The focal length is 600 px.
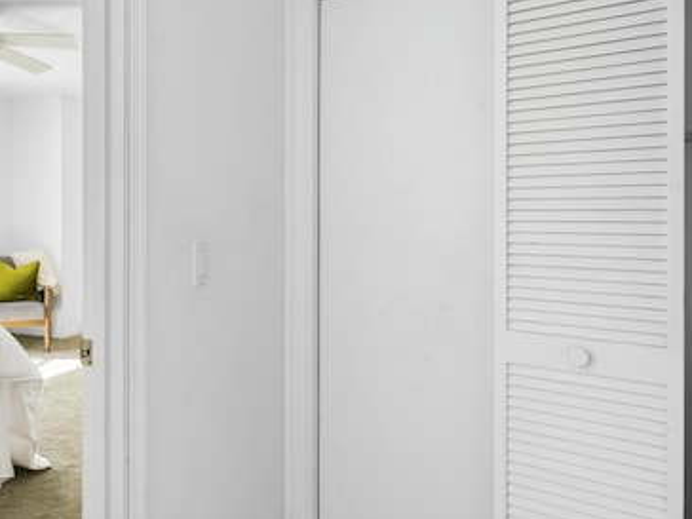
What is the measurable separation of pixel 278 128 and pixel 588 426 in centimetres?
124

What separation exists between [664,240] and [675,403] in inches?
15.3

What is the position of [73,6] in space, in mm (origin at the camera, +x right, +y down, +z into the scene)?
(-1599, -1491, 3226)

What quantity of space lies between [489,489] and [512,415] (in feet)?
1.37

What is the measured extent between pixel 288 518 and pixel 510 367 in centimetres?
98

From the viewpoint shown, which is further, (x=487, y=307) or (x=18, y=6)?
(x=18, y=6)

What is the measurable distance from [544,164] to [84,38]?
3.91 feet

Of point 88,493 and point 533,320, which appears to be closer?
point 88,493

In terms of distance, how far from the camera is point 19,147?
18.5 feet

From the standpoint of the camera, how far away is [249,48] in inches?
70.1

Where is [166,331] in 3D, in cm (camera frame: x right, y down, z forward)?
(-44, 17, 140)

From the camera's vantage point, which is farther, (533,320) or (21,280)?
(21,280)

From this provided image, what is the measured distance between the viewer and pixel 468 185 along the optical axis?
1964 mm

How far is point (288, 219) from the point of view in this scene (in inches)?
81.7

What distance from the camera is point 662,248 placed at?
1580mm

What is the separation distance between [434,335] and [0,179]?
5.31 m

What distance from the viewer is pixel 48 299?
522 centimetres

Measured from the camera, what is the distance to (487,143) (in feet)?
6.38

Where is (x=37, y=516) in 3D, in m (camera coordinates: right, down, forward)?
(-1.31, 1.09, 2.38)

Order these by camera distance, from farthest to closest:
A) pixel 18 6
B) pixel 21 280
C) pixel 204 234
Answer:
pixel 21 280
pixel 18 6
pixel 204 234

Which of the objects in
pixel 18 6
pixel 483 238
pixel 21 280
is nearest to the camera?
pixel 483 238

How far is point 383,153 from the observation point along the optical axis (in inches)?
80.1

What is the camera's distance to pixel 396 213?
2033 millimetres
